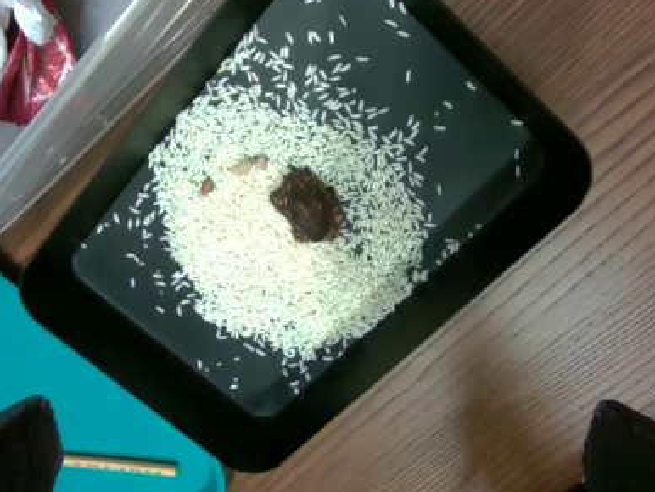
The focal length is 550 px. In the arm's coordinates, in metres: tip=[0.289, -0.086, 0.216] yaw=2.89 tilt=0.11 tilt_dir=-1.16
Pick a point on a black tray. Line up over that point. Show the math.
Black tray: at (160, 353)
Where the gripper would land: (348, 154)
Offset right in the picture: about -0.119 m
Offset up in the picture: about -0.132 m
Picture right, in the arm's axes = (cos(yaw), sin(yaw)) = (cos(2.89), sin(2.89)) = (-0.969, 0.249)
Picture up, in the arm's axes = (-sin(yaw), cos(yaw)) = (-0.249, -0.969)
Move = offset right * picture right + offset up * picture up = -0.119 * (-0.969, 0.249) + (-0.132) * (-0.249, -0.969) = (0.148, 0.098) m
Target = tip + move = (0.289, -0.086) + (0.148, 0.098) = (0.437, 0.012) m
Length of the move = sqrt(0.148^2 + 0.098^2) = 0.178 m
Already lined up (within 0.02 m)? 0.178 >= 0.02, so no
